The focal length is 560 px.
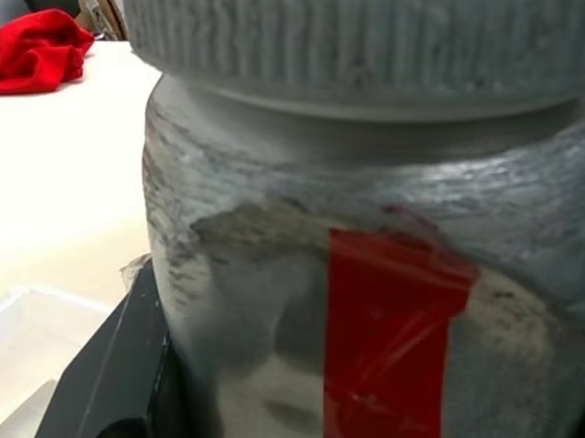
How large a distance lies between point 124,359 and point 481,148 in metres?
0.045

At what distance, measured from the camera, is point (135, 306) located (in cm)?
7.1

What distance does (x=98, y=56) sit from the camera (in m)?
0.741

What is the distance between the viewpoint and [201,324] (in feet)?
0.197

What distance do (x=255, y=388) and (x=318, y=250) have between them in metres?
0.017

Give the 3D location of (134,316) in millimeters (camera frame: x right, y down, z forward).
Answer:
(-20, 12, 70)

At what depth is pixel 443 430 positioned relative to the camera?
58mm

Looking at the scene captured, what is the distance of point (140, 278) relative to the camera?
76 mm

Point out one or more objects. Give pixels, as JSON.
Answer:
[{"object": "jar", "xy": [397, 333]}]

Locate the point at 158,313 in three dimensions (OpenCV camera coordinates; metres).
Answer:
(-0.017, 0.012, 0.070)

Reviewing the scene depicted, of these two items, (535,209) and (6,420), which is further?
(6,420)

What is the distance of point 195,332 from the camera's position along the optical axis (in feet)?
0.199

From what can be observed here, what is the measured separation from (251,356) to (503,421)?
0.027 meters

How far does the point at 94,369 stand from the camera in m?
0.065

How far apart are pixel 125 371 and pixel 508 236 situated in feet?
0.142

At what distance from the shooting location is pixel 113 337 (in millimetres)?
68

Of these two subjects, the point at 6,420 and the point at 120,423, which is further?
the point at 6,420
